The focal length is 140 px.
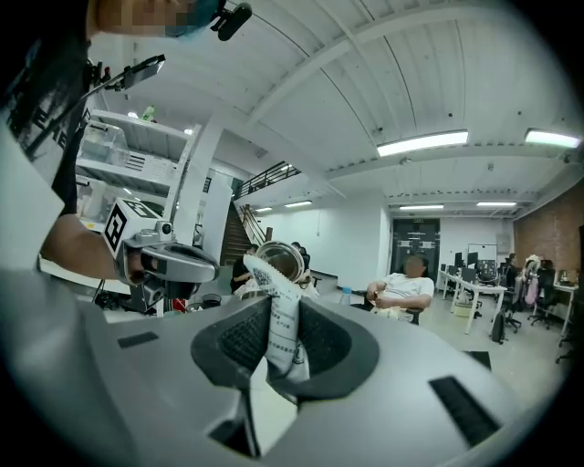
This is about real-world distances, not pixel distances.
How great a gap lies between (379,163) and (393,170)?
575mm

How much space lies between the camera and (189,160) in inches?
50.96

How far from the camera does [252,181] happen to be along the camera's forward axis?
21.106ft

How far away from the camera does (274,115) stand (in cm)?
169.5

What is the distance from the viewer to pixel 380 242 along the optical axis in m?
3.221

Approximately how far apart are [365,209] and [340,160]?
1.671 m

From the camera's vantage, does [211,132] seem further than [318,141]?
No

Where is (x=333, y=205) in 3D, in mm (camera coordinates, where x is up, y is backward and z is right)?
(808, -4264, 1373)

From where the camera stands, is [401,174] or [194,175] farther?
[401,174]

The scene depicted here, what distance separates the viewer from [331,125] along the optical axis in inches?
68.47

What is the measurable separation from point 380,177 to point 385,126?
61.87 inches

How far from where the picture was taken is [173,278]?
13.6cm

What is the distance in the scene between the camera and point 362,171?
7.969ft

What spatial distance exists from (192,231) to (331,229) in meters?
3.734

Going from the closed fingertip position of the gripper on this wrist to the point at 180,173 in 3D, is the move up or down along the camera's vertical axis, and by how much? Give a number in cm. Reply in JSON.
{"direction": "up", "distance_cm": 49.9}

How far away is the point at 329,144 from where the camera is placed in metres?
2.180

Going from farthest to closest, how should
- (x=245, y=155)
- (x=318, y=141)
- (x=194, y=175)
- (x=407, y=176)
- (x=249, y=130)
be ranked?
1. (x=245, y=155)
2. (x=407, y=176)
3. (x=318, y=141)
4. (x=249, y=130)
5. (x=194, y=175)

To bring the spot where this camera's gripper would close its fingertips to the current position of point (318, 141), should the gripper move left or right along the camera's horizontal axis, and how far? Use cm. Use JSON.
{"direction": "right", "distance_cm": 50.6}

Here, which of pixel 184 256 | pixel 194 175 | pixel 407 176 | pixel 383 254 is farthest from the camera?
pixel 383 254

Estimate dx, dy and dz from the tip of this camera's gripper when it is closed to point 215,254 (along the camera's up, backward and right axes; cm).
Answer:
(-57.8, -331.8, -202.2)

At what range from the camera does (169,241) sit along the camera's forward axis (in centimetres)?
18.4

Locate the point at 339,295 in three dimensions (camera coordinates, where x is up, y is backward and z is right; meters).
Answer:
(-1.660, -3.239, 1.265)

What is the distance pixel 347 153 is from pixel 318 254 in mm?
3079

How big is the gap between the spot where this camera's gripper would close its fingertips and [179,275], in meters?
0.135

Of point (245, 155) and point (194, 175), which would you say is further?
point (245, 155)

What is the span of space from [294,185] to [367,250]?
8.965ft

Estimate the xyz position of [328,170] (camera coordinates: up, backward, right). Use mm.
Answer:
(1420, -2999, 871)
